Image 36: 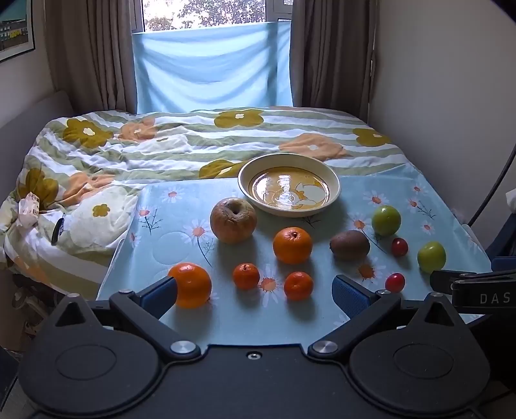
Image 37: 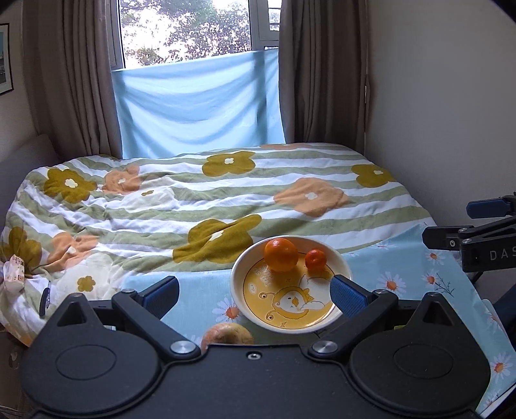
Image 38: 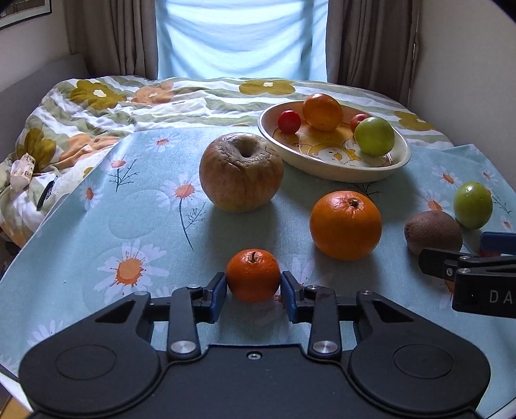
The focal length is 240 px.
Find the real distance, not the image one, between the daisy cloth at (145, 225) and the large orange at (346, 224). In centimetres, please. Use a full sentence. The 3D distance between the daisy cloth at (145, 225) and the large orange at (346, 224) comes to 17.5 cm.
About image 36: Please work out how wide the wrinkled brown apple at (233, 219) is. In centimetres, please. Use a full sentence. To fit around the wrinkled brown apple at (233, 219), the fingers should spread 7.0 cm.
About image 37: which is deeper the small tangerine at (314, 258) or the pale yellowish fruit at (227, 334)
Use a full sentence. Measured from the camera, the farther of the small tangerine at (314, 258) and the pale yellowish fruit at (227, 334) is the small tangerine.
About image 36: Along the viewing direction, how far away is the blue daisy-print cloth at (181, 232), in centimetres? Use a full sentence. The distance from the camera to the blue daisy-print cloth at (181, 232) is 40.6 cm.
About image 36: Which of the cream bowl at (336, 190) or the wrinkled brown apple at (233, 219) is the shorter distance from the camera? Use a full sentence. Between the cream bowl at (336, 190) and the wrinkled brown apple at (233, 219), the lens is nearest to the wrinkled brown apple.
